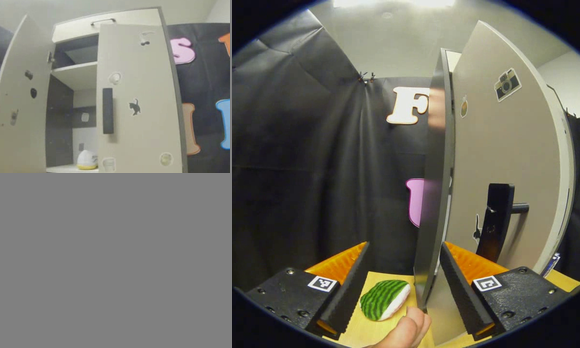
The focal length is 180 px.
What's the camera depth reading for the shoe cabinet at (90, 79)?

The camera is 85.9 cm from the shoe cabinet at (90, 79).

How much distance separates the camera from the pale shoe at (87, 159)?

Looks like 57.0 cm.

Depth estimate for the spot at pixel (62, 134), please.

77.4 cm from the camera.

